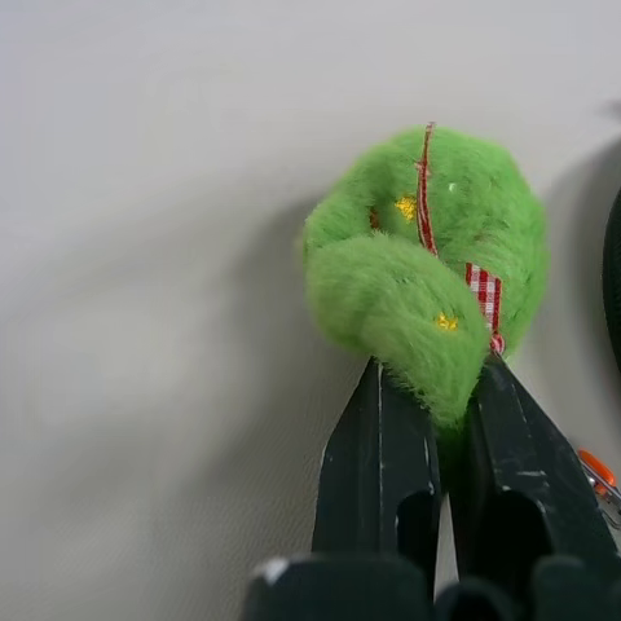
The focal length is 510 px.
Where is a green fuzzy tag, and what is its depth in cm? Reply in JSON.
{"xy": [424, 265], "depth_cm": 8.3}
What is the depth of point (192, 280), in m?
0.14
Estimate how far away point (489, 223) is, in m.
0.10
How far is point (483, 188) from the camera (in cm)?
10.6
